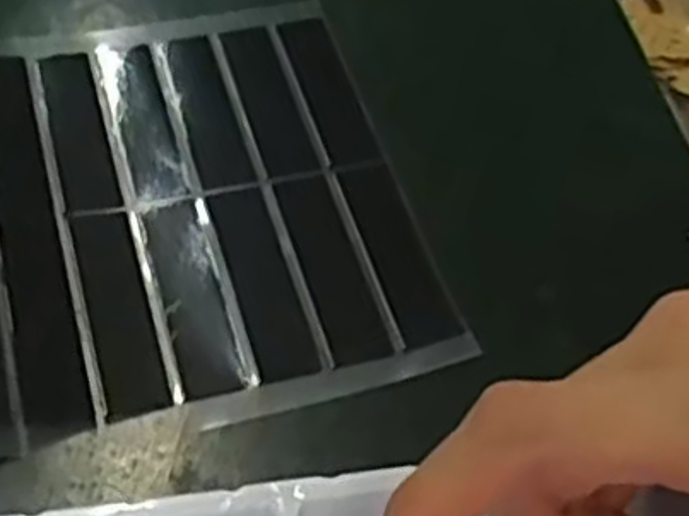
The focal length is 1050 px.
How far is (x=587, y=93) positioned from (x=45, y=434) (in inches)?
8.55

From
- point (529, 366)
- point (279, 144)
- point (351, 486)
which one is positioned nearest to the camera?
point (351, 486)

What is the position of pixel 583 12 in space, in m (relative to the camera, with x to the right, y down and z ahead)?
(0.089, -0.092, 0.394)

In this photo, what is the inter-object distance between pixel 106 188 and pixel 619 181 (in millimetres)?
170

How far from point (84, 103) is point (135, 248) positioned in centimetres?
6.2

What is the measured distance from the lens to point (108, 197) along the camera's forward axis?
0.330 metres

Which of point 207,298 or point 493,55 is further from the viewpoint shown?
point 493,55

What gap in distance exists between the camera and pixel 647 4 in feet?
2.578

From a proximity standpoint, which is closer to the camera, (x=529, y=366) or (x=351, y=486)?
(x=351, y=486)

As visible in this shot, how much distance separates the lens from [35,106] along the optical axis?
1.132 feet

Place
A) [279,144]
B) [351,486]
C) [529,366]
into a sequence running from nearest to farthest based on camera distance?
[351,486] → [529,366] → [279,144]

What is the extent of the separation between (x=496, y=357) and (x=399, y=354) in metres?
0.028

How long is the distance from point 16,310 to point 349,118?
13.3 cm

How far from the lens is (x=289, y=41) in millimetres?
382

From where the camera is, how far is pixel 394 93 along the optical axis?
0.368 metres

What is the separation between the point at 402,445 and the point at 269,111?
0.129m

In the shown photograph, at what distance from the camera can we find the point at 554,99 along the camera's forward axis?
37.1 cm

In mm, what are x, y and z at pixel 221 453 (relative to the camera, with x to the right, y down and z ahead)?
(-34, 53, 286)

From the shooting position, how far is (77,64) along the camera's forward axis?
35.9 cm

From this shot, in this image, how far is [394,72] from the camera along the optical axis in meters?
0.374

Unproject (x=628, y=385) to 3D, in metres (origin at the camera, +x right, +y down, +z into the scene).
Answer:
(0.055, 0.024, 0.208)

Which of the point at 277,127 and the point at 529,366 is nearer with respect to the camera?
the point at 529,366

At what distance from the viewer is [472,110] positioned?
36.6cm
